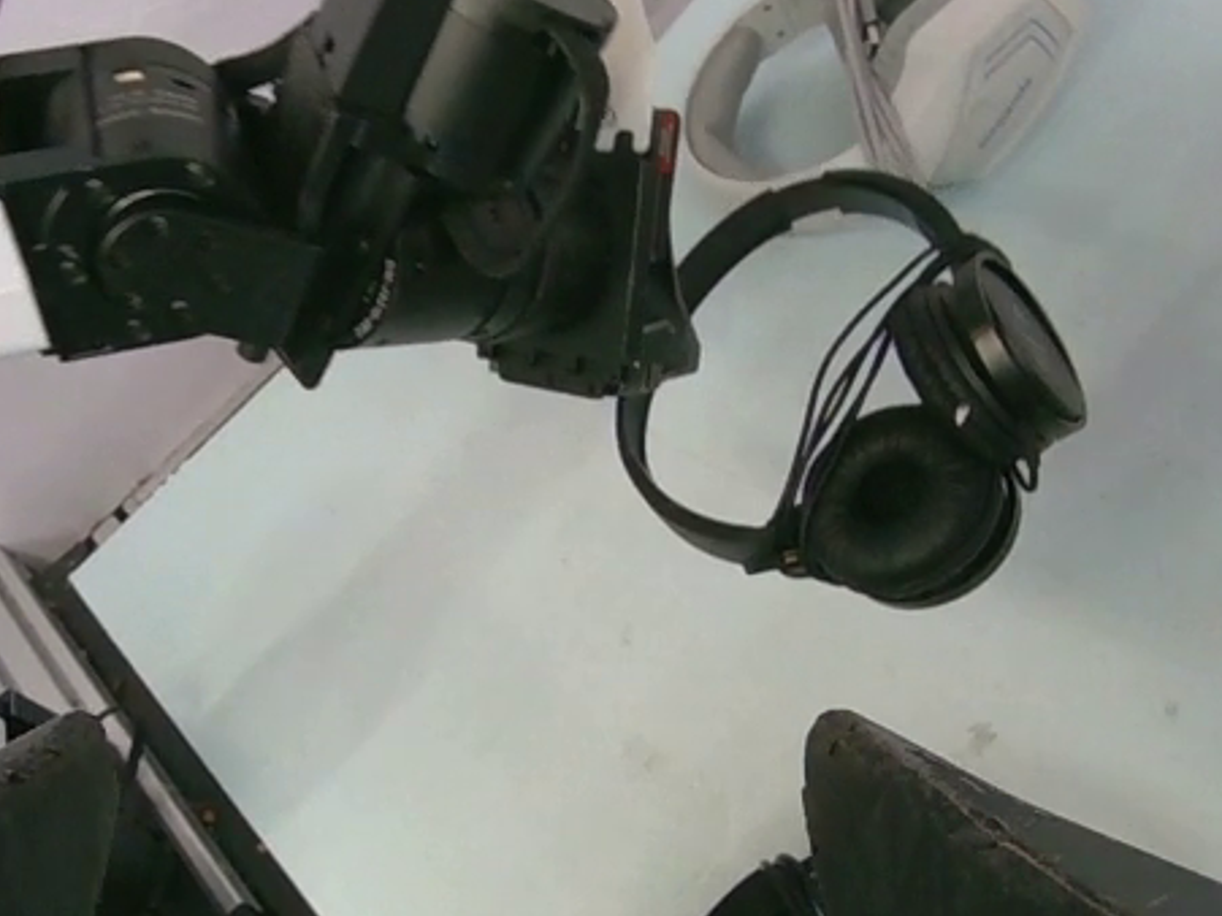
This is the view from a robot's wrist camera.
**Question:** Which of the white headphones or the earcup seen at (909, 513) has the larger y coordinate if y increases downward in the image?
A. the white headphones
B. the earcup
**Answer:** B

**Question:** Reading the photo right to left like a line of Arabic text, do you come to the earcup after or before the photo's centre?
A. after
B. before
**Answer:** B

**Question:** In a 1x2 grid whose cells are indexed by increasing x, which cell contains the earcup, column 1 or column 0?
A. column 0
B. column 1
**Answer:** B

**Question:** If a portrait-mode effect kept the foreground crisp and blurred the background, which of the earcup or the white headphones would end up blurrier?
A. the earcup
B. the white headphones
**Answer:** B

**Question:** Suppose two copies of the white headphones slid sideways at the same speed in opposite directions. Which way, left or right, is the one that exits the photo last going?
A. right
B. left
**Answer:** B

